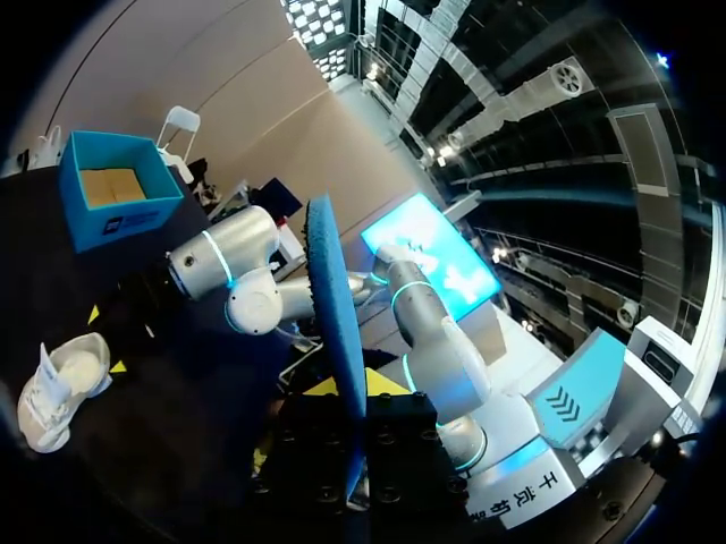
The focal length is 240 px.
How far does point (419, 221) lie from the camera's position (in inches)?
71.43

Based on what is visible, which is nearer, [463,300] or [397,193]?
[463,300]

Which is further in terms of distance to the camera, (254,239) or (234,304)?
(254,239)

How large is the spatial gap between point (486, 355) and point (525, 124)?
12.639ft

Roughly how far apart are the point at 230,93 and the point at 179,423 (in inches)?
100.40

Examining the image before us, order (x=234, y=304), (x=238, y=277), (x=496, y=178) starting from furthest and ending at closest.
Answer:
(x=496, y=178), (x=238, y=277), (x=234, y=304)

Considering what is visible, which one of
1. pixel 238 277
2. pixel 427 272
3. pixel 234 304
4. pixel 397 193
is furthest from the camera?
pixel 397 193

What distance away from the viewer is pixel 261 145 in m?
2.14

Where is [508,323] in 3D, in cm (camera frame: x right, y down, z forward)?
(210.7, 65.5, 290.8)

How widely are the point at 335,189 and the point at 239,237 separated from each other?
1972 millimetres

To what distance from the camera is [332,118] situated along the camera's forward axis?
205.9 cm

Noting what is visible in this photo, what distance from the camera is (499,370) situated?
93.00 inches

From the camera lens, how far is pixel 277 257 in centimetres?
171.3

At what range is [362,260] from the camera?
85.42 inches

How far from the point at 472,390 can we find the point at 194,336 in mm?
639

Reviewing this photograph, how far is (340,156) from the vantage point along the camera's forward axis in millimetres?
2110

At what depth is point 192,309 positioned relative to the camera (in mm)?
558

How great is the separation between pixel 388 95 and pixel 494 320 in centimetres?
607.0

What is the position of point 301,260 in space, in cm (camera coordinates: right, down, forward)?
(-46.6, -13.7, 183.7)

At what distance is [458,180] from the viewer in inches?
229.36

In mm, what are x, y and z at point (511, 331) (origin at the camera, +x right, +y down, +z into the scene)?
(2058, 739, 2766)

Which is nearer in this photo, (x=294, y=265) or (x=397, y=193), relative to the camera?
(x=294, y=265)

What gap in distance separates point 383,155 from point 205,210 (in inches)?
69.13
